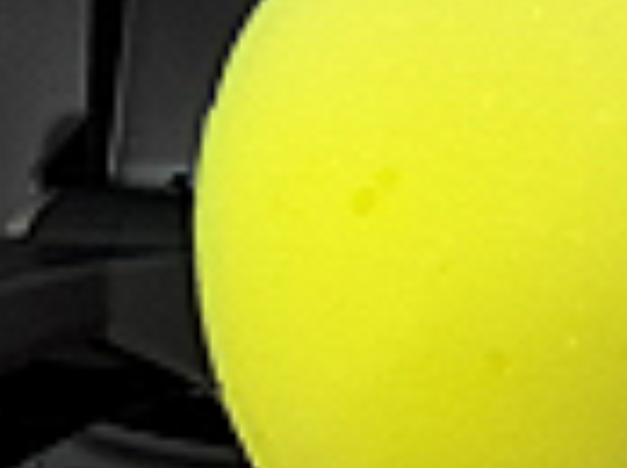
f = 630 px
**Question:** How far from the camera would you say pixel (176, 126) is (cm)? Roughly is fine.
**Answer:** Estimated at 48 centimetres.

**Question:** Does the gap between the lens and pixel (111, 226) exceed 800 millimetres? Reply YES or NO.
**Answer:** NO

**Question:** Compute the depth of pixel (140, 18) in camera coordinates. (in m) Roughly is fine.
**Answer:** The camera is 0.49 metres from pixel (140, 18).

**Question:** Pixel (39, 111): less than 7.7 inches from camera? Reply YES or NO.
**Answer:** NO

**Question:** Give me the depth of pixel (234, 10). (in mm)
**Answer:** About 462 millimetres.

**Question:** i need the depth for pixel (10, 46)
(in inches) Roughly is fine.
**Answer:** Roughly 19 inches from the viewpoint.

